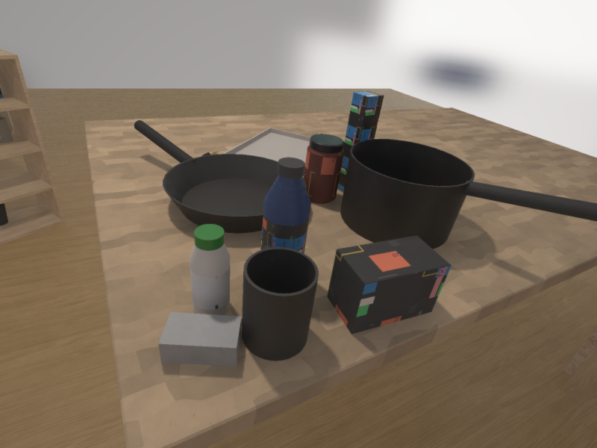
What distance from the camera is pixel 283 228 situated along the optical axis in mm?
405

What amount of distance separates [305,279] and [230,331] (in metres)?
0.093

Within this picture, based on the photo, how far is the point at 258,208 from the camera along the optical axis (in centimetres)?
61.3

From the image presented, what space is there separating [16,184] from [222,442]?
1.574 meters

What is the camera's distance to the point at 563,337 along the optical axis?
1.537 metres

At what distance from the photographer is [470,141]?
1.119 metres

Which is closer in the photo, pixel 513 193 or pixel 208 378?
pixel 208 378

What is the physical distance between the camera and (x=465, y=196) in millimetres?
543

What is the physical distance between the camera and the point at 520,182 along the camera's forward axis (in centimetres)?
86.3

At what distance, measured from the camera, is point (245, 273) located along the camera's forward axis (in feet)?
1.099

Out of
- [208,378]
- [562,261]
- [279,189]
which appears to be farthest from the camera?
[562,261]

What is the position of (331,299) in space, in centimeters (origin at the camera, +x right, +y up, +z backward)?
(4.1, -9.4, -43.8)

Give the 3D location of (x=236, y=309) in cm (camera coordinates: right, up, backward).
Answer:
(-7.3, -10.1, -41.7)

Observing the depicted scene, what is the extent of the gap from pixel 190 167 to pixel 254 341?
1.325 ft

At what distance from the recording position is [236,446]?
1025 mm

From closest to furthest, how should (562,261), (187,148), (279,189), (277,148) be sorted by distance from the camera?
(279,189) < (562,261) < (187,148) < (277,148)

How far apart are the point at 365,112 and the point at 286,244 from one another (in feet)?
1.058

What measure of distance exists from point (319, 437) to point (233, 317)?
0.900 metres

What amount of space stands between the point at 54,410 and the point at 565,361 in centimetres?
184.0

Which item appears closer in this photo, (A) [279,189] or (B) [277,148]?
(A) [279,189]

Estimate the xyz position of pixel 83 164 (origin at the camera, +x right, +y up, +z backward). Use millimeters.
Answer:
(-1490, 411, -2446)

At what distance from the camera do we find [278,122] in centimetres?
107.5

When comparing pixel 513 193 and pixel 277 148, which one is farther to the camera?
pixel 277 148
